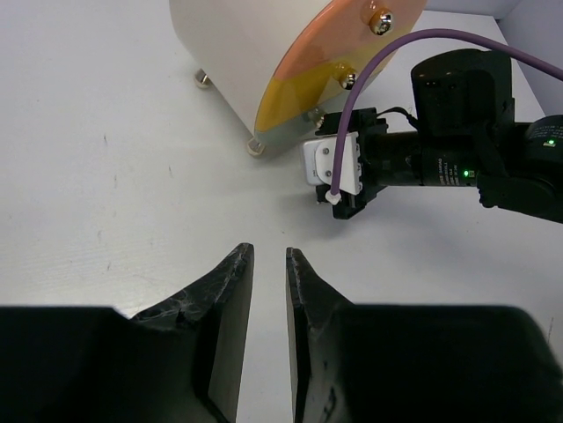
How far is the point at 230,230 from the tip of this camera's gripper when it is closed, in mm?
281

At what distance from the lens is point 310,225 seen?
17.97 inches

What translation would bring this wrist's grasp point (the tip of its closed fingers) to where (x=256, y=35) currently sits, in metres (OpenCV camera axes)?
(-0.015, -0.167, 0.140)

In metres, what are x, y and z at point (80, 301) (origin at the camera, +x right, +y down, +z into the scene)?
(-0.208, 0.090, 0.354)

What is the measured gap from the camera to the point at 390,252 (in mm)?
475

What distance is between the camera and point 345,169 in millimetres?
327

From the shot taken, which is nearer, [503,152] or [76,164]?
[503,152]

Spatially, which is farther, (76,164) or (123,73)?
(123,73)

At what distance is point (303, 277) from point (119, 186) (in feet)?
1.198

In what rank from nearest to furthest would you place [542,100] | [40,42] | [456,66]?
[456,66] → [40,42] → [542,100]

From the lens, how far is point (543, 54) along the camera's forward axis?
71.1cm

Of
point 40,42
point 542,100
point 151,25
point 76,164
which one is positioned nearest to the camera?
point 76,164

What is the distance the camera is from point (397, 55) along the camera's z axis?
621 millimetres

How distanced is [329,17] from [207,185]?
0.245 m

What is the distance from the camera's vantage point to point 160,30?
49.9 cm

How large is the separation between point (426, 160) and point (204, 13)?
0.836ft

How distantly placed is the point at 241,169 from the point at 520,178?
307 mm

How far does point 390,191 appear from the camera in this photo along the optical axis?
1.677ft

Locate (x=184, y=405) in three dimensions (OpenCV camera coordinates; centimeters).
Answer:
(-1.7, 3.4, 6.1)

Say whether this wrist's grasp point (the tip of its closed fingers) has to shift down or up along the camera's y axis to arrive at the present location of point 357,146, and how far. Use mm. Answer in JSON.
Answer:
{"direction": "up", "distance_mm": 84}

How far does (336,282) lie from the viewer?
0.439m

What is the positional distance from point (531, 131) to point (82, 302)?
17.44 inches

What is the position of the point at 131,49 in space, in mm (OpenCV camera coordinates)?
(-208, -228, 475)

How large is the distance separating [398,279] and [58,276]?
0.406 m

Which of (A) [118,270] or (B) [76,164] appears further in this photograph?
(B) [76,164]

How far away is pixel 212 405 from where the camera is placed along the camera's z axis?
0.074 m

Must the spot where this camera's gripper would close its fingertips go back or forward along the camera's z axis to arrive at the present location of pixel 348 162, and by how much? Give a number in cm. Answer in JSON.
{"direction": "forward", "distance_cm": 17.6}
